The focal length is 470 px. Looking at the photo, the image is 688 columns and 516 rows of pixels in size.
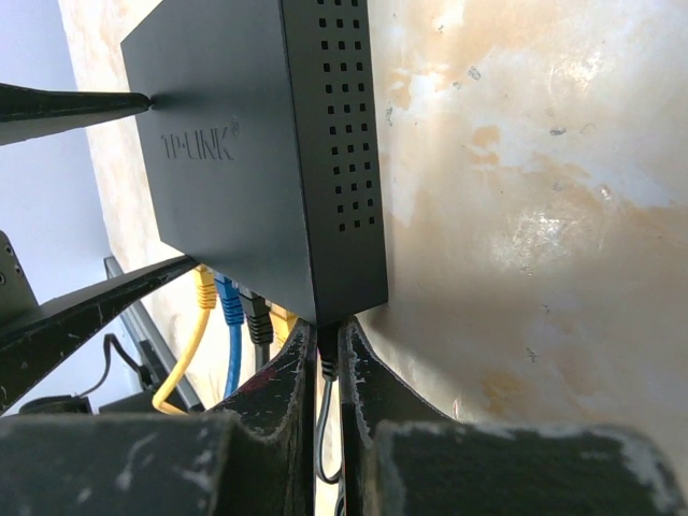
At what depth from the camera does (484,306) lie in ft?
0.36

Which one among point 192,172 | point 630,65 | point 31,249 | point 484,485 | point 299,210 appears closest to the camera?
point 484,485

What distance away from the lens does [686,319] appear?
0.243ft

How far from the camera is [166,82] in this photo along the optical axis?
18.1 cm

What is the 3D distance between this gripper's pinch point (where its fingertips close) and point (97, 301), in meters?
0.10

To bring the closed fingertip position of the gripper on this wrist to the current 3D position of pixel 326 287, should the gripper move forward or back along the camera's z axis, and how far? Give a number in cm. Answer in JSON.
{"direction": "back", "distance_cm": 2.3}

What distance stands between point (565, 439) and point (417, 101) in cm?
9.2

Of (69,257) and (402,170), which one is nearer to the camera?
(402,170)

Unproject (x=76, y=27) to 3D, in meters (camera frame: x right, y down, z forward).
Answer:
(-0.257, -0.222, 0.444)

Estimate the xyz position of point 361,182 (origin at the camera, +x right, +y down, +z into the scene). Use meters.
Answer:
(0.005, -0.020, 0.125)

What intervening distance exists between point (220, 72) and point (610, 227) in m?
0.11

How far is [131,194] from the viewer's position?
0.42 metres

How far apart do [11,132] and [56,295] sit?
568 millimetres

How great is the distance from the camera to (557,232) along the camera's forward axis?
89 mm

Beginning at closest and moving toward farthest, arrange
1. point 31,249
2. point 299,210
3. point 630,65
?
point 630,65
point 299,210
point 31,249

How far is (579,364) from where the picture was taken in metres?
0.09

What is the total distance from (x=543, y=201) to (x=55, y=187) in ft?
2.19

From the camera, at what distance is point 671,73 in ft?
0.22

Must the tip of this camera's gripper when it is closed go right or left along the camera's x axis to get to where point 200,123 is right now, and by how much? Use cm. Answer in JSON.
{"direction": "left", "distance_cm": 4.6}

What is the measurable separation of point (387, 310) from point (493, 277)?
0.140 ft

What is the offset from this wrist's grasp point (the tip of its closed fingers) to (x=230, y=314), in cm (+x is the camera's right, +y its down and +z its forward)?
(-4.7, 0.4, 5.9)

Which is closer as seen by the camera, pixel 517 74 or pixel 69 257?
pixel 517 74

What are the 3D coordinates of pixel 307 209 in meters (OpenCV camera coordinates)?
(-0.009, -0.012, 0.118)

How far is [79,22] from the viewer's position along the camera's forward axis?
1.420ft

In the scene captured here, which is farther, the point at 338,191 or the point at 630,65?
the point at 338,191

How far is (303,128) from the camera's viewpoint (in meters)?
0.11

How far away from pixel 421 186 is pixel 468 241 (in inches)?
0.74
